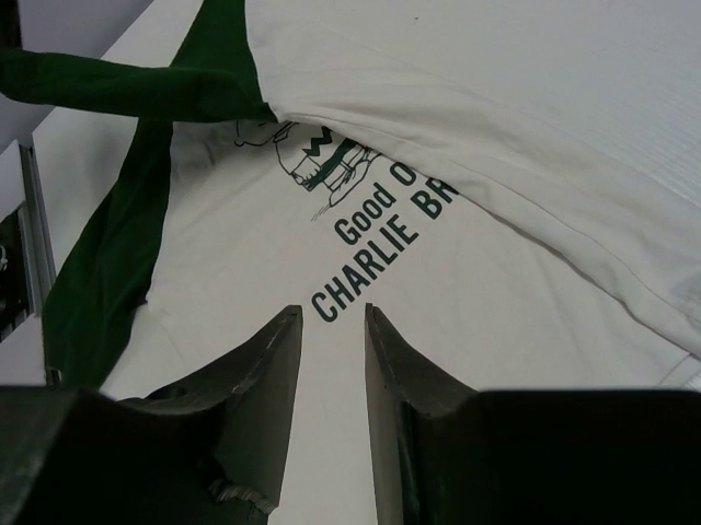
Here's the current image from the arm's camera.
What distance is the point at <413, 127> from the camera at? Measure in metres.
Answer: 0.37 m
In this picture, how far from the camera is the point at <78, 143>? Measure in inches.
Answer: 27 in
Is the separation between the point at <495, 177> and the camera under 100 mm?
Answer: no
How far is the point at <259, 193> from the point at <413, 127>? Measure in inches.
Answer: 7 in
